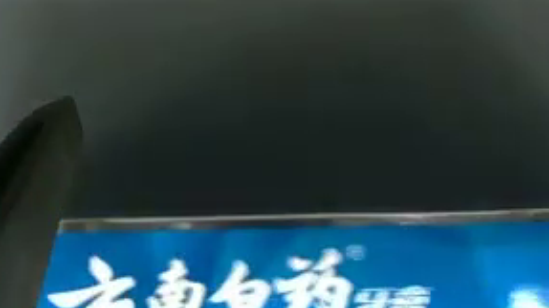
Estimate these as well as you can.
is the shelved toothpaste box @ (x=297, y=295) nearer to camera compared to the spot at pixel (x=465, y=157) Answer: Yes
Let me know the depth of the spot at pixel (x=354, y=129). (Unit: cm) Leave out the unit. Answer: 18.7
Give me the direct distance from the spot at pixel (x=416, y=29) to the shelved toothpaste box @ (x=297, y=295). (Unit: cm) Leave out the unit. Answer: 8.7
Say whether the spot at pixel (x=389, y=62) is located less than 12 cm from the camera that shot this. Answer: No
